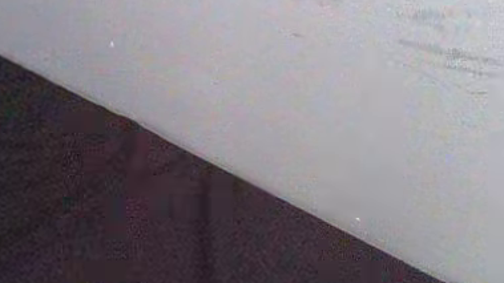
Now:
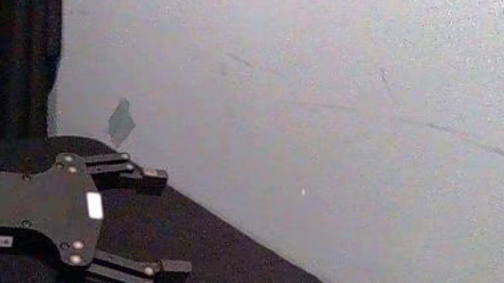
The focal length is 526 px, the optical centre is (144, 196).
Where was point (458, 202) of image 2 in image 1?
[224, 30]
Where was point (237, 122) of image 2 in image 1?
out of view
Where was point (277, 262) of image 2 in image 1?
[102, 115]
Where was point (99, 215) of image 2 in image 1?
out of view
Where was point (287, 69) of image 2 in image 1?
out of view
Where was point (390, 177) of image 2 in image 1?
[171, 15]
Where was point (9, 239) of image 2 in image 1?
out of view
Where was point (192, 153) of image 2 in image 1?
[17, 21]
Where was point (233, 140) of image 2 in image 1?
[45, 1]
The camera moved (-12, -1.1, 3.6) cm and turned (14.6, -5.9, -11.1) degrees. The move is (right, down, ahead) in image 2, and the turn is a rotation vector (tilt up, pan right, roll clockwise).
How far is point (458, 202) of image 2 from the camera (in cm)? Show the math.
Same point in image 1: (224, 30)
Lens distortion: small
Without the rotation = (224, 30) rotated by (-14.6, 5.9, 11.1) degrees = (293, 189)
Shift in x = 293 - 458 = -165 px
Pixels from centre = 293 - 144 = 149 px
Depth = (focal length * move right - pixels from centre * move ahead) / shift = (526 * (-12) - 149 * 3.6) / (-165) = (-6312 - 536.4) / (-165) = -6848.4 / (-165) = 41.5 cm
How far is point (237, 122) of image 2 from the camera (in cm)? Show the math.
Same point in image 1: out of view, so can't triangulate
Estimated depth ≈ 58.5 cm
